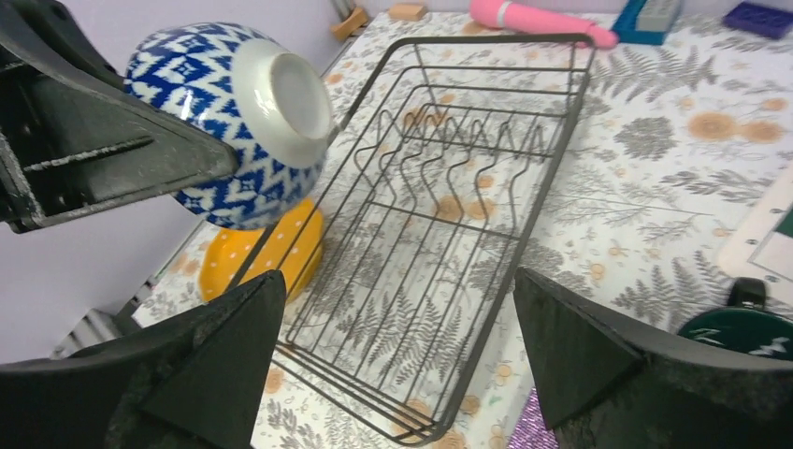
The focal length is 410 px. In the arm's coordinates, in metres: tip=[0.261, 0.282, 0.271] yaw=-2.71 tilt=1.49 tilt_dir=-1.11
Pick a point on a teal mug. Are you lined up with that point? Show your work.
Teal mug: pixel (739, 327)
Going straight down, the gripper lands at: (515, 411)
Offset right in the image ≈ 0.162 m
Offset up in the image ≈ 0.028 m
Image right, in the arm's axes = (cos(yaw), sin(yaw)) = (cos(-2.71), sin(-2.71)) = (-0.908, -0.418)
Image up, in the arm's axes = (-sin(yaw), cos(yaw)) = (0.418, -0.908)
Move = offset right · image right + offset up · image up = 0.162 · (-0.908, -0.418) + 0.028 · (0.418, -0.908) = (-0.135, -0.093) m
Goal = tip + move = (0.261, 0.282) + (-0.135, -0.093) = (0.126, 0.189) m
Length of the move = √((-0.135)² + (-0.093)²) = 0.164 m
Lined up (within 0.02 m)? 0.164 ≥ 0.02, so no
